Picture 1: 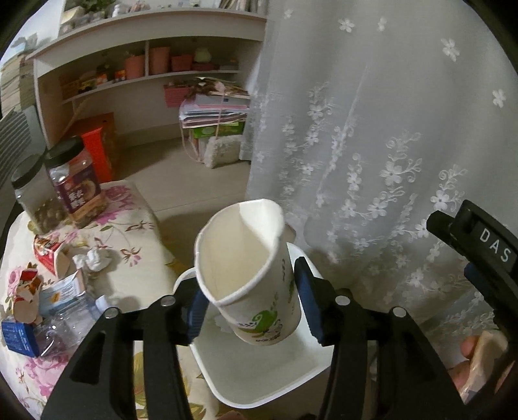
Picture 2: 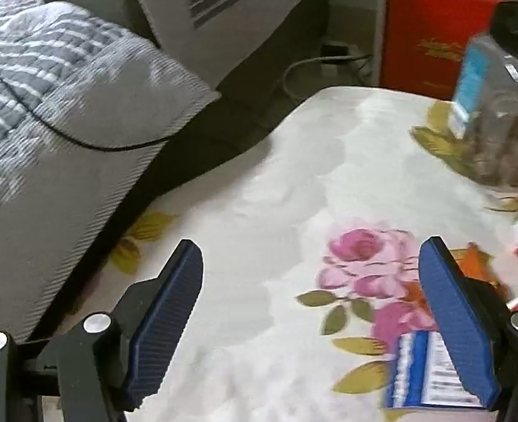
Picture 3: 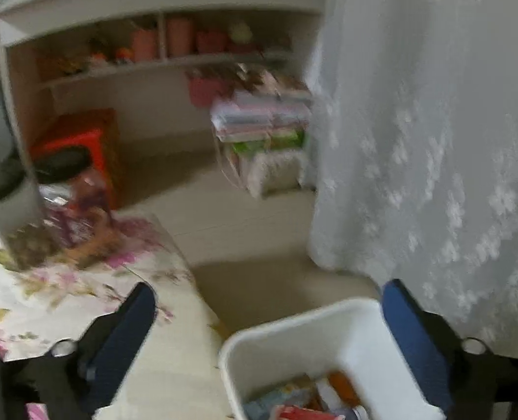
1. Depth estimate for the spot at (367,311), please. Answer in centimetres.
Somewhere near 37.0 centimetres.
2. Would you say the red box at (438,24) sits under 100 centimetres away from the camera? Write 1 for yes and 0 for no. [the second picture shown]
1
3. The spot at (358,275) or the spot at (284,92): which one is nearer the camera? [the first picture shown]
The spot at (284,92) is in front.
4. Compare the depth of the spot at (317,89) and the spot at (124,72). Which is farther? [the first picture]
The more distant is the spot at (124,72).
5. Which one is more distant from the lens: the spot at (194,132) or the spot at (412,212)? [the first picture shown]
That's the spot at (194,132).
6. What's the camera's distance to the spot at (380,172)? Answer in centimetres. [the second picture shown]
The camera is 35.3 centimetres from the spot at (380,172).
